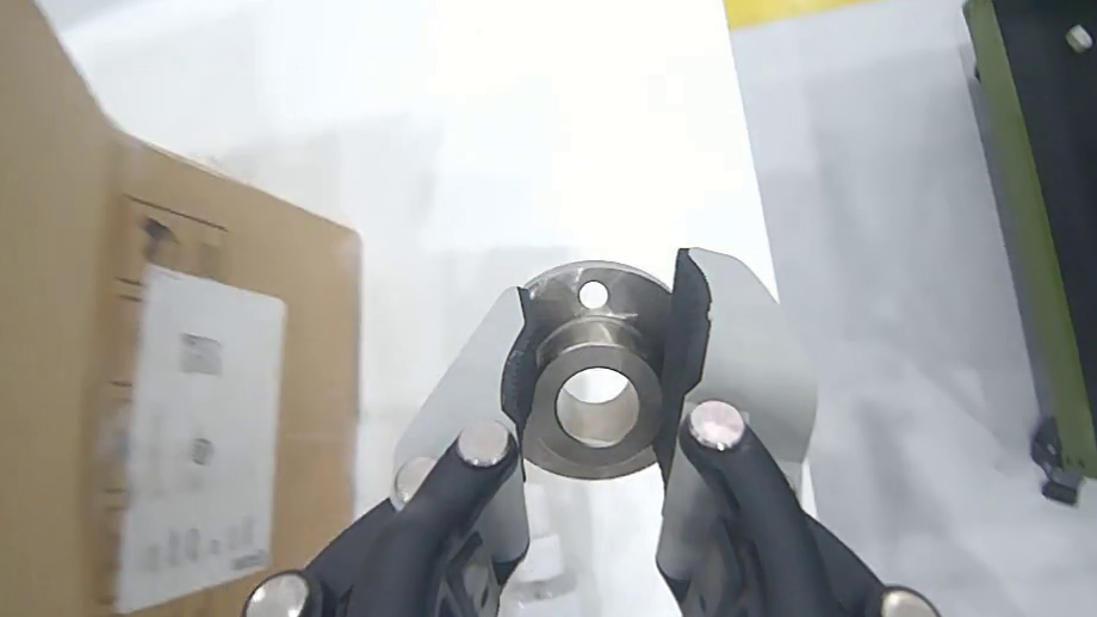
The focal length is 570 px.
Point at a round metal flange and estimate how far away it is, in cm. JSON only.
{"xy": [599, 316], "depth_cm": 12.9}
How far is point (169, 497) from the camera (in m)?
0.204
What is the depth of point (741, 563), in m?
0.074
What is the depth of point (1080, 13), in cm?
71.2
